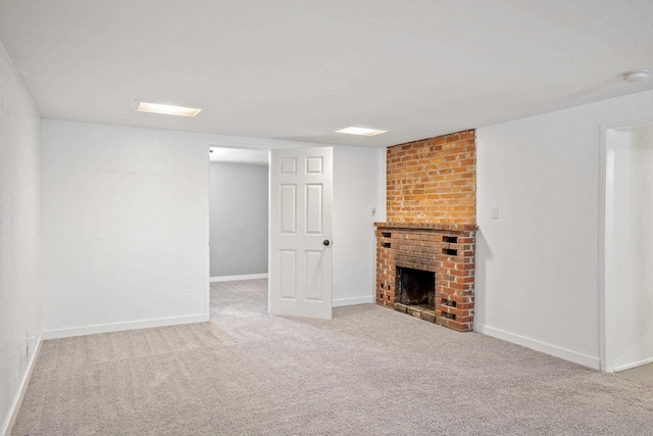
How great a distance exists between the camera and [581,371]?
141 inches

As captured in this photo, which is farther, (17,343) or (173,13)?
(17,343)

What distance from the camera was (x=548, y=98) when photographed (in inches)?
140

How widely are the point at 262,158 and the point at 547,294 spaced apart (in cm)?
526

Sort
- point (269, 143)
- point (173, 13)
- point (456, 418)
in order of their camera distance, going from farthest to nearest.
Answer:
point (269, 143) > point (456, 418) > point (173, 13)

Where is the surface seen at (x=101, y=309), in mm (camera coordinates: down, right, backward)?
(982, -2406, -4703)

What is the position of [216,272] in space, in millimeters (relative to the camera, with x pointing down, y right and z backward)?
(1016, -2061, -8266)

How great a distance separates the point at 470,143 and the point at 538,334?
2110mm

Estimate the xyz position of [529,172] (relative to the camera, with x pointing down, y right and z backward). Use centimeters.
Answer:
(-44, 195, -423)

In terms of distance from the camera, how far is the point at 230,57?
104 inches

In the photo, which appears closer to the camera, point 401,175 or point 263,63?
point 263,63

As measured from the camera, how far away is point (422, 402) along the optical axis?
2947mm

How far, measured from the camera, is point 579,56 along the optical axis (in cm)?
260

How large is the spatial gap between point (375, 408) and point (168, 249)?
3.18m

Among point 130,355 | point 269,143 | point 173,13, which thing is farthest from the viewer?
point 269,143

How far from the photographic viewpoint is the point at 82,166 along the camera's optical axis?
4.62m

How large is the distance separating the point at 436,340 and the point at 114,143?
3.97m

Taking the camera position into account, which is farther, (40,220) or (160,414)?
(40,220)

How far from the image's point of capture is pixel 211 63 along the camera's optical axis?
9.09ft

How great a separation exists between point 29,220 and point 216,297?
3414mm

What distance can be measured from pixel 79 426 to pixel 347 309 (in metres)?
3.69

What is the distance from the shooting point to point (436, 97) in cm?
355

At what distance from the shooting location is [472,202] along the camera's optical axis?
4.91m
